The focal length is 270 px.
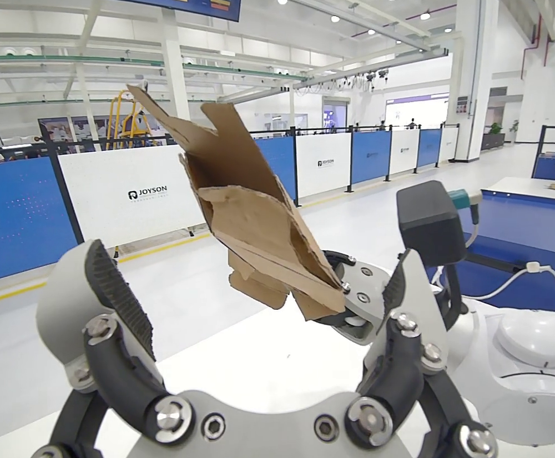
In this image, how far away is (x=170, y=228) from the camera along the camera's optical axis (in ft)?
9.361

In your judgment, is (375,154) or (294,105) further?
(294,105)

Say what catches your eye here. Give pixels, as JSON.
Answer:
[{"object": "carton", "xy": [250, 220]}]

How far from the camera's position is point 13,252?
1.953m

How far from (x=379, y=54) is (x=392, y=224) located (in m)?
5.228

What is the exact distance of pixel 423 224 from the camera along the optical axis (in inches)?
6.93

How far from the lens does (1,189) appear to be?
1.836 m

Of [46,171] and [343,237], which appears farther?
[343,237]

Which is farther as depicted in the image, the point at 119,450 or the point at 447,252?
the point at 119,450

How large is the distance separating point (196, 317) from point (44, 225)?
160.4cm

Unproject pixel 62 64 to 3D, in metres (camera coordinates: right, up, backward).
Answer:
(-3.663, 2.825, -4.278)

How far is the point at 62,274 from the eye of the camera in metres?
0.079

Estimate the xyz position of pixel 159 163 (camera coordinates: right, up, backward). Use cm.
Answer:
(-118.0, 65.6, -263.1)

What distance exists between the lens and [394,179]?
509.0 cm

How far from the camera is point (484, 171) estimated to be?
4746 mm

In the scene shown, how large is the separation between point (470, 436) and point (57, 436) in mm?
109

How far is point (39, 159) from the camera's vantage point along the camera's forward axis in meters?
1.973

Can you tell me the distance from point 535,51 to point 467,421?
895.6 cm
